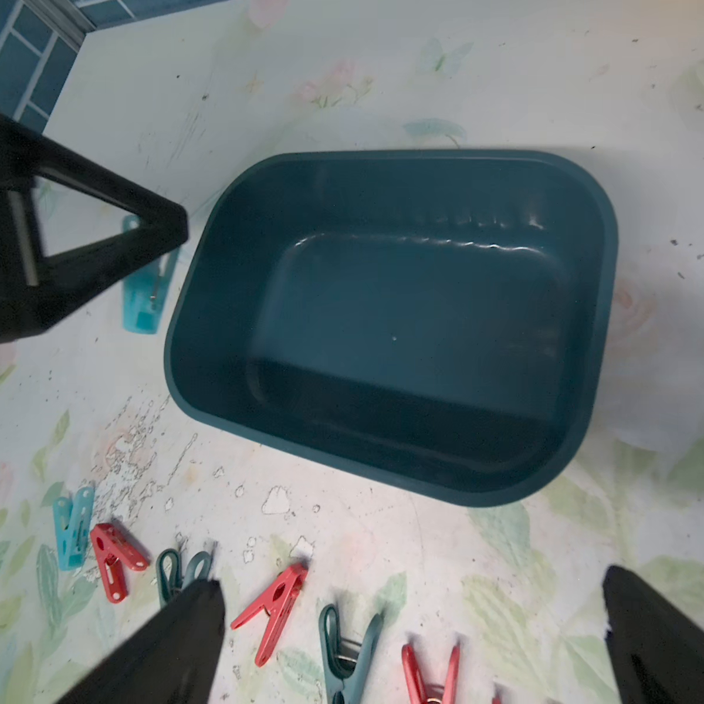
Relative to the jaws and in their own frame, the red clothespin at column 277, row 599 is 3 in to the left, 5 in down and 4 in forward.
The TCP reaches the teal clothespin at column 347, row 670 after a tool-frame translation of 1 in to the left, 6 in down and 3 in forward.
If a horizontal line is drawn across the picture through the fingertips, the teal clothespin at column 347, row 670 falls below it.
